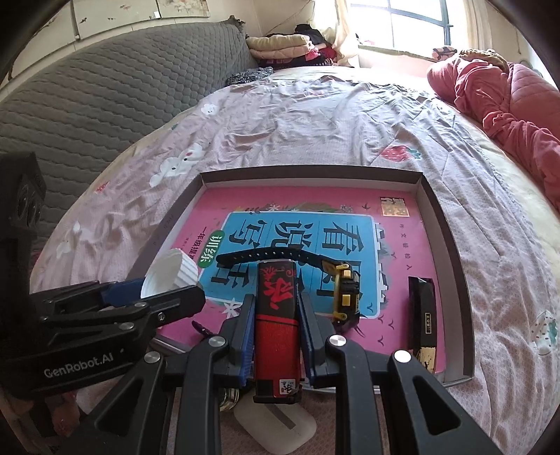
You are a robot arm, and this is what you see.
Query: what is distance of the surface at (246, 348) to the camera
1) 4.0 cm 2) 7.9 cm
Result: 2)
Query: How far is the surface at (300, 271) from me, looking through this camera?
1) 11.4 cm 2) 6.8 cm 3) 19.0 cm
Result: 3)
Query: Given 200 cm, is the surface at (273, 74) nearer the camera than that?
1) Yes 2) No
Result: 1)
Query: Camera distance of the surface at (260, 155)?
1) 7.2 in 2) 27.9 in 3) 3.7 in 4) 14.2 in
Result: 4)
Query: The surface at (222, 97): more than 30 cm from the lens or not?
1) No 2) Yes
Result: 2)
